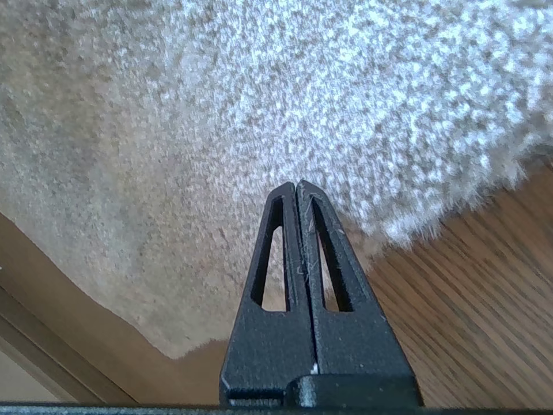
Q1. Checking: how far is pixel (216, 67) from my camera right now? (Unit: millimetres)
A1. 134 millimetres

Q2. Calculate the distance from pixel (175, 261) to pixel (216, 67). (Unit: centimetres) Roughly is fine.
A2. 13 centimetres

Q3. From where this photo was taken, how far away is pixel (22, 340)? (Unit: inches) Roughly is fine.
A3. 25 inches

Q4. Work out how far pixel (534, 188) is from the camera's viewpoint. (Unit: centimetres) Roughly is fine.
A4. 10 centimetres

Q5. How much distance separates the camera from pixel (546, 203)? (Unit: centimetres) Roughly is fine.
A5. 10 centimetres

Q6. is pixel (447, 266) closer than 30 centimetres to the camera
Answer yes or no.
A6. yes

